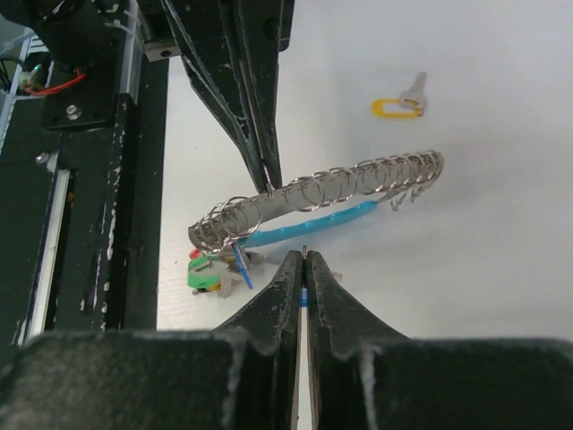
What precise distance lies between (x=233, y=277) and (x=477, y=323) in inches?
7.62

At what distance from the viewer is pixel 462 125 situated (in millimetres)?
361

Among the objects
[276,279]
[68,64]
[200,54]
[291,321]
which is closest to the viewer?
[291,321]

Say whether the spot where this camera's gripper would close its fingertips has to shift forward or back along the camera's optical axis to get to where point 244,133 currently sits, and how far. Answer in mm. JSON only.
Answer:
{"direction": "forward", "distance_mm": 35}

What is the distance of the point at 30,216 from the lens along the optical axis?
13.86 inches

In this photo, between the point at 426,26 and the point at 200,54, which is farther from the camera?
the point at 426,26

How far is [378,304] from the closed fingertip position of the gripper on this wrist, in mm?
170

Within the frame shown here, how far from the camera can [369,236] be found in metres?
0.322

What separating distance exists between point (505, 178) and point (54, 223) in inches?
15.87

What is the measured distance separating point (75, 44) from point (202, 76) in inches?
10.82

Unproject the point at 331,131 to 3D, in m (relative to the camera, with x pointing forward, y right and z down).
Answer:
(0.370, 0.044, -0.081)

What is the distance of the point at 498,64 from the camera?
389 mm

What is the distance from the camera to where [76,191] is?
1.191 feet

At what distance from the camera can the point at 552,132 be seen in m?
0.349

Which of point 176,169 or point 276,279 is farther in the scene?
point 176,169

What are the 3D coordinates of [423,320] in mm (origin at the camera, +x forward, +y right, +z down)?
(289, 106, 81)

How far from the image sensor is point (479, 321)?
285 mm

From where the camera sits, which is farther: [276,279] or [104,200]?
[104,200]

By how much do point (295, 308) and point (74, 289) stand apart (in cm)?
29.1

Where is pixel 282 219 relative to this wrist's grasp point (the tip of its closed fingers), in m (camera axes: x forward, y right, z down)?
(0.184, -0.010, -0.013)

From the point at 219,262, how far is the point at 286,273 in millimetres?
199

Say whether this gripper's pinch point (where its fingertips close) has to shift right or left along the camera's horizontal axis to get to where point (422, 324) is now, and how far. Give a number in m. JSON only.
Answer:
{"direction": "right", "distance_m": 0.097}

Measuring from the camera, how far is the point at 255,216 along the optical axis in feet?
0.707

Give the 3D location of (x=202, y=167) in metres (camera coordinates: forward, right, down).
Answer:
(0.365, -0.078, -0.045)

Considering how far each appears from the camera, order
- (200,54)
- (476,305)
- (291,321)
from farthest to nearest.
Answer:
(476,305)
(200,54)
(291,321)

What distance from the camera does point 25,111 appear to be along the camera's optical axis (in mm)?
406

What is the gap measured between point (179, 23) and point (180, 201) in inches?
8.46
